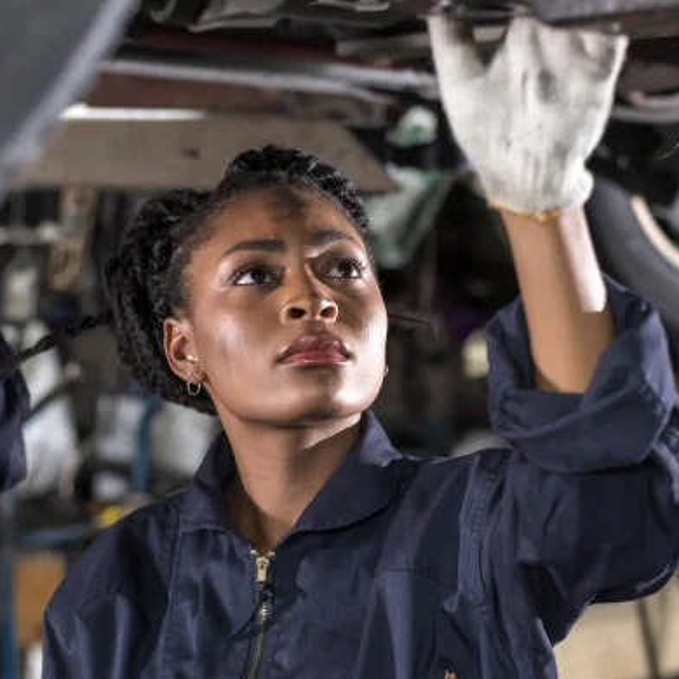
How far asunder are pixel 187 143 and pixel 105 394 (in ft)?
5.50

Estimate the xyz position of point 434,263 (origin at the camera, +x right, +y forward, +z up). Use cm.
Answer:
(23, 387, 19)

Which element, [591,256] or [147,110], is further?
[147,110]

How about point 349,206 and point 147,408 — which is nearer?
point 349,206

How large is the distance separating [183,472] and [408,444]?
59cm

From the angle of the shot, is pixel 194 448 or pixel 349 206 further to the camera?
pixel 194 448

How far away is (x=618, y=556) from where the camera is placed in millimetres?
1126

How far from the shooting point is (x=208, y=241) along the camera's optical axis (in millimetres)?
1412

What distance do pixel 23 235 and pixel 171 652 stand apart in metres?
2.35

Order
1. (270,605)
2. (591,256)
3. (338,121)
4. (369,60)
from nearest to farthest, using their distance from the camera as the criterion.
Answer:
1. (591,256)
2. (270,605)
3. (369,60)
4. (338,121)

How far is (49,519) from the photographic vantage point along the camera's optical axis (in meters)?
3.81

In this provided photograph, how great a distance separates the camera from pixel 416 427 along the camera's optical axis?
3.92 meters

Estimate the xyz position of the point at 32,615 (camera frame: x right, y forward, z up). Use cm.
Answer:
(-73, 375, -66)

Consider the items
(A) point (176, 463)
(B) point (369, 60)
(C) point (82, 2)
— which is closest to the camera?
(C) point (82, 2)

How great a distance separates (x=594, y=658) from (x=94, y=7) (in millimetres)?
3022

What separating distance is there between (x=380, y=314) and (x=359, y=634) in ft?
0.88

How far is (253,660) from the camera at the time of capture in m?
1.28

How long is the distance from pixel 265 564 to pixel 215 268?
0.26 metres

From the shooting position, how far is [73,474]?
3783 millimetres

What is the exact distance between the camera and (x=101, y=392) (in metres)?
3.76

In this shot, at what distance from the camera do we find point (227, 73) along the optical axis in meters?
1.81

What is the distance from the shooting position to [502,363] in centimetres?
111

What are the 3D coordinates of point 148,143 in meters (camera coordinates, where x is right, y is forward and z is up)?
(-0.26, 2.19, 0.27)
